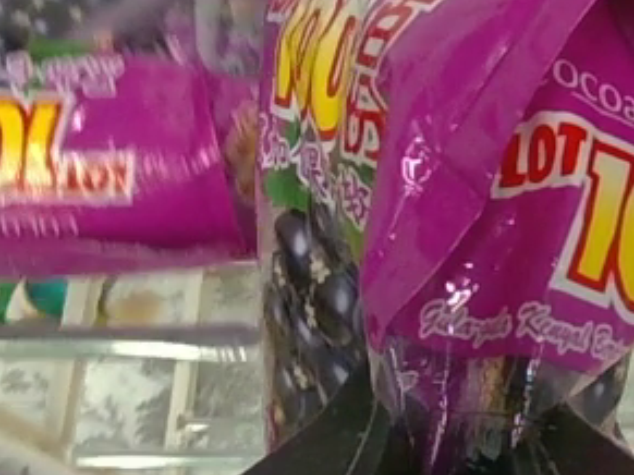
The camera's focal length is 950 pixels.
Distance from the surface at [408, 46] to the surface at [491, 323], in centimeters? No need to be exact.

4 centimeters

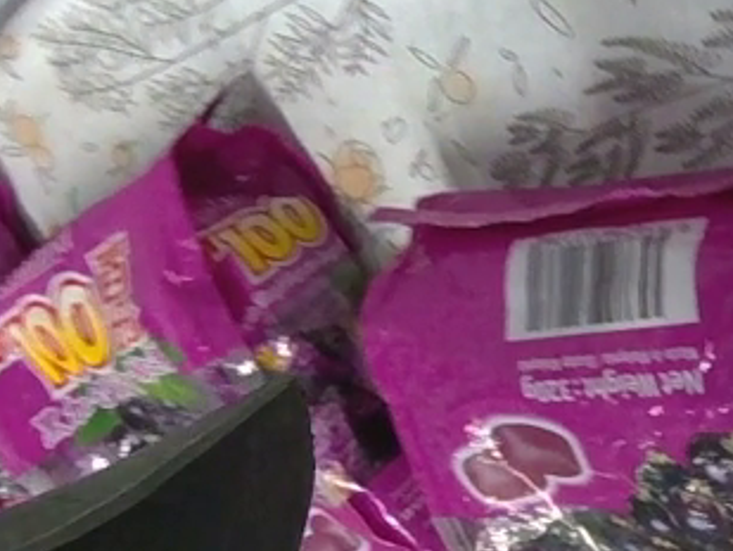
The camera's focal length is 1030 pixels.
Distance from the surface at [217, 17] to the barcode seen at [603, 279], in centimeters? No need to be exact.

15 centimeters

